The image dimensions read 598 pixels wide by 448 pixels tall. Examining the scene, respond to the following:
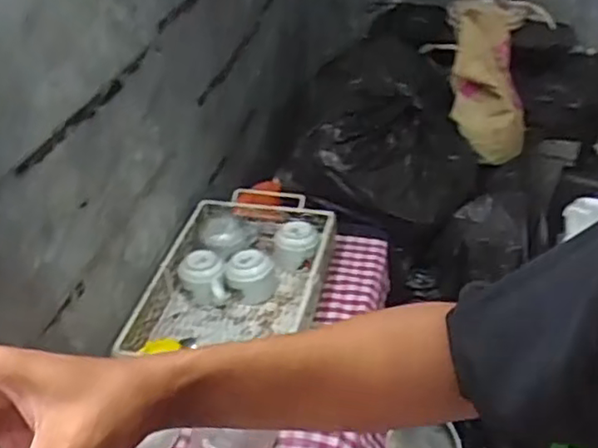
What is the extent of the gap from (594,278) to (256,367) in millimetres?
176

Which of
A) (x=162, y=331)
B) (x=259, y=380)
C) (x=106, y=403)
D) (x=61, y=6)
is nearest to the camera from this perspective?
(x=106, y=403)

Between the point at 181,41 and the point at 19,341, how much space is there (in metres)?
0.600

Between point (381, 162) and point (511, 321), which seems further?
point (381, 162)

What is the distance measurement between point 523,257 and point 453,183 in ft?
0.710

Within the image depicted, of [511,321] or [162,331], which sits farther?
[162,331]

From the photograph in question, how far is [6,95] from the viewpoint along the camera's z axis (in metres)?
0.644

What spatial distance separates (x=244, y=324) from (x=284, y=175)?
365mm

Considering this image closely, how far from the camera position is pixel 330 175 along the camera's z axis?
1.208m

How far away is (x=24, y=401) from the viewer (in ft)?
0.896

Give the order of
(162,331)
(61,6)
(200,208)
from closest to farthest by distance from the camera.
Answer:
(61,6)
(162,331)
(200,208)

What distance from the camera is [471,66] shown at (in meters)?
1.375

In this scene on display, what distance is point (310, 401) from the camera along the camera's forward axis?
372 millimetres

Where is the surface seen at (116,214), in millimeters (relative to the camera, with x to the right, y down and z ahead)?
(-266, -13, 916)

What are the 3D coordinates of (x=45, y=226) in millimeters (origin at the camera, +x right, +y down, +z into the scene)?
(-300, 3, 736)

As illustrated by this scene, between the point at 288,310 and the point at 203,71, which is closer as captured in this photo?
the point at 288,310

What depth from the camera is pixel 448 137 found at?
1.436m

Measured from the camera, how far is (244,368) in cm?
34.8

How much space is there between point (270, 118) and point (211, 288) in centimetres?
49.1

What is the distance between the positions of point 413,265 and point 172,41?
24.81 inches

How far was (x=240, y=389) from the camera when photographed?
34.6cm

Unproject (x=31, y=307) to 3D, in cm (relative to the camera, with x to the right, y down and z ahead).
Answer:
(-31.1, 9.7, 71.7)

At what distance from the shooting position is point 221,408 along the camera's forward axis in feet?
1.138
